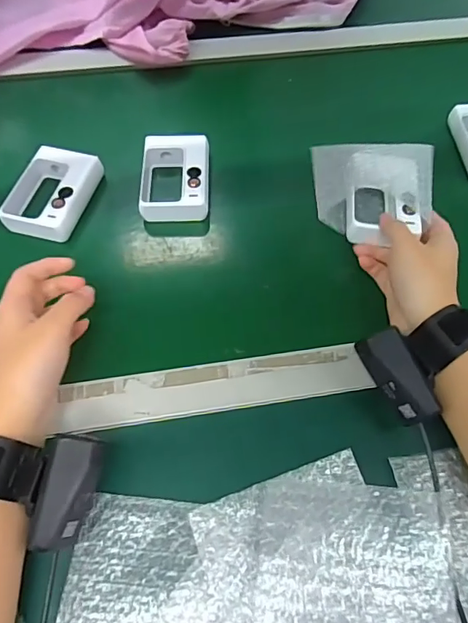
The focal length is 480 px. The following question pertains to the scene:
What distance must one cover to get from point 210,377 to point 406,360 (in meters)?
0.154

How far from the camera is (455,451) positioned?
0.351 meters

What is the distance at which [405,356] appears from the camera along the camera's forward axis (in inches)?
13.38

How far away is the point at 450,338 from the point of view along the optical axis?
33.4 cm

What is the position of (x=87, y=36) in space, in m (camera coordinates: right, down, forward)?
(-0.177, -0.335, 0.593)

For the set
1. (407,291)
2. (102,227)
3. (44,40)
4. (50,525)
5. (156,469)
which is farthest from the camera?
(44,40)

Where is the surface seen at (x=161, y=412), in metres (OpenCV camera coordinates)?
(-0.057, 0.080, 0.382)

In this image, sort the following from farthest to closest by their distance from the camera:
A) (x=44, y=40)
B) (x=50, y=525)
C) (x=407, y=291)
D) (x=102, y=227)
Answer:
(x=44, y=40)
(x=102, y=227)
(x=407, y=291)
(x=50, y=525)

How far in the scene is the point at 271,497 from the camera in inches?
12.84

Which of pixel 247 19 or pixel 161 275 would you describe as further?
pixel 247 19

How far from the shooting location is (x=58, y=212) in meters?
0.452

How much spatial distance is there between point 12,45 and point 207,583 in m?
0.612

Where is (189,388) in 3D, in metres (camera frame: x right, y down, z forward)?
(-0.035, 0.063, 0.392)

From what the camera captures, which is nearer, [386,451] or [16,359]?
[16,359]

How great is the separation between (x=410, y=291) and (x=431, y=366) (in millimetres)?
61

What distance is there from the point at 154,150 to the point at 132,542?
363 millimetres

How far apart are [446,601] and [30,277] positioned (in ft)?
1.176

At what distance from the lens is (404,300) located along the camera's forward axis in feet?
1.214

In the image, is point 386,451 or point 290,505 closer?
point 290,505

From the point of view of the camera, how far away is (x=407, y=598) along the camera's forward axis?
0.942 feet

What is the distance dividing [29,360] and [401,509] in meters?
0.265

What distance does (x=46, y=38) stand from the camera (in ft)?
1.939

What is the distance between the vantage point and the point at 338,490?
320 millimetres
